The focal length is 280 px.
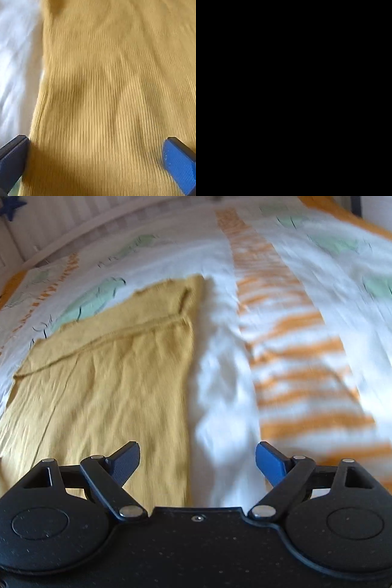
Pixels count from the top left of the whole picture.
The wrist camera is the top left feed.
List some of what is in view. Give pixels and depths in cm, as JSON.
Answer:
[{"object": "mustard-yellow ribbed garment", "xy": [176, 53], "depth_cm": 20.2}]

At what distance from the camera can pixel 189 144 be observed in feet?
0.500

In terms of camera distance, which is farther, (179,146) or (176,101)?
(176,101)

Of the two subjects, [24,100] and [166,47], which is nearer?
[24,100]

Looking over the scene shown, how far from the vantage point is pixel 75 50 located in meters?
0.183

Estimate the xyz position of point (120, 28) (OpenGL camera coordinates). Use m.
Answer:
(0.017, 0.053, -0.207)

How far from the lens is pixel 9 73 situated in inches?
6.52

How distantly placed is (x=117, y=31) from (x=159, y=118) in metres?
0.079

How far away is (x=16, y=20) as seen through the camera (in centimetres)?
19.6

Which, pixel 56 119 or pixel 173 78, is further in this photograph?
pixel 173 78

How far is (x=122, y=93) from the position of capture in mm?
167

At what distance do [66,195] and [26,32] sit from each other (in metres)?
0.118

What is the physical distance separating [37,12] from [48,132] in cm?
10.8

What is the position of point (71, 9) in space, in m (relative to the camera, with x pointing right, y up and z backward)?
(-0.021, 0.069, -0.211)

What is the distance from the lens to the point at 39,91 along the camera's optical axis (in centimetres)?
15.7

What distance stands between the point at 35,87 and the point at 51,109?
0.022m

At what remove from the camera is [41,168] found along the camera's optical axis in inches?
5.12

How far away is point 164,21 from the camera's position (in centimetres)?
22.5
